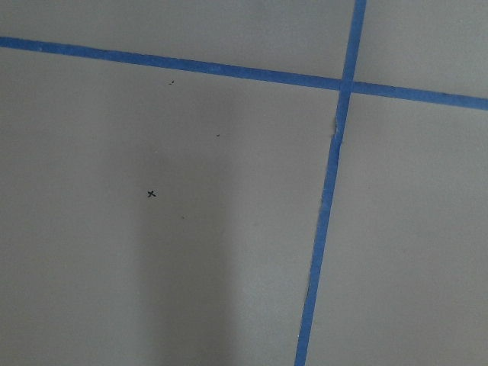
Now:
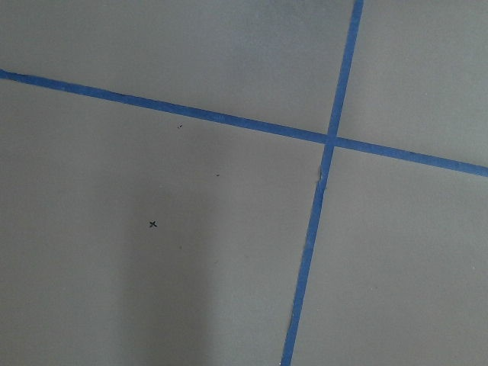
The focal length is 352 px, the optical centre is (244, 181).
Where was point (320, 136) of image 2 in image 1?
[334, 81]
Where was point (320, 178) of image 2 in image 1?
[336, 131]
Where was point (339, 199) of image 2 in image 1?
[359, 154]
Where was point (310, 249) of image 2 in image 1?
[327, 212]
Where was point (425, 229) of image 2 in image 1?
[460, 184]
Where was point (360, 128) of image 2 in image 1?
[381, 69]
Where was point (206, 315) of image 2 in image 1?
[216, 287]
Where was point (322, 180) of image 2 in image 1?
[338, 133]
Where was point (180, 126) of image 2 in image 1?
[172, 82]
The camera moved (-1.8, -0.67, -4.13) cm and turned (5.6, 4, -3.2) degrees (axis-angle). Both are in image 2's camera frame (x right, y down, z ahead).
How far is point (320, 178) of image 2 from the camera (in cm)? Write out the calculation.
Same point in image 1: (336, 131)
Lens distortion: small
With the camera's turn undone = (336, 131) rotated by (-5.6, -4, 3.2) degrees = (311, 171)
Shift in x = 311 − 320 = -9 px, too small to triangulate
Depth by eye ≈ 37.8 cm
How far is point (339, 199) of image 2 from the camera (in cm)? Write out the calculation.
Same point in image 1: (359, 154)
Lens distortion: small
With the camera's turn undone = (359, 154) rotated by (-5.6, -4, 3.2) degrees = (333, 194)
Shift in x = 333 − 339 = -6 px, too small to triangulate
Depth by eye ≈ 37.8 cm
